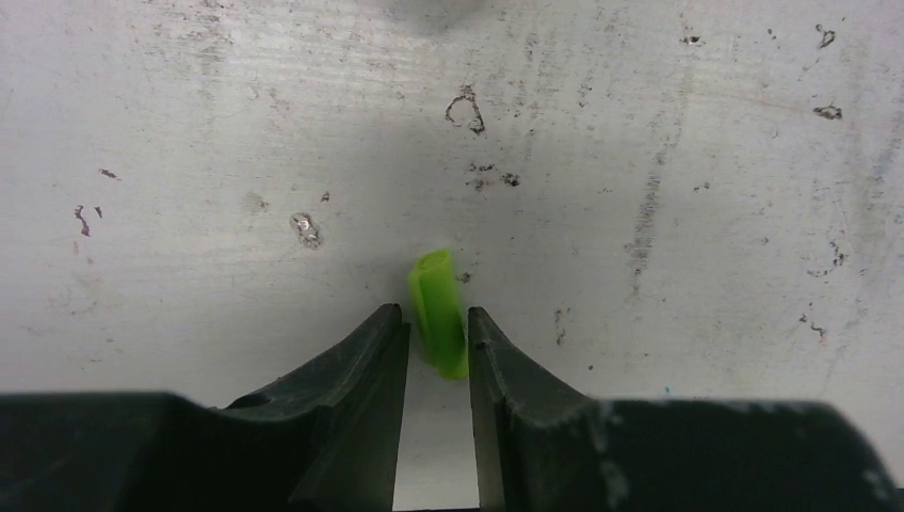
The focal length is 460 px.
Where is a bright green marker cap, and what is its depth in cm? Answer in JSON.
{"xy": [431, 285], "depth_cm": 14.0}
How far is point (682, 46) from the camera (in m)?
0.139
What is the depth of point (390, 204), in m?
0.141
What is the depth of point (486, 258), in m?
0.150
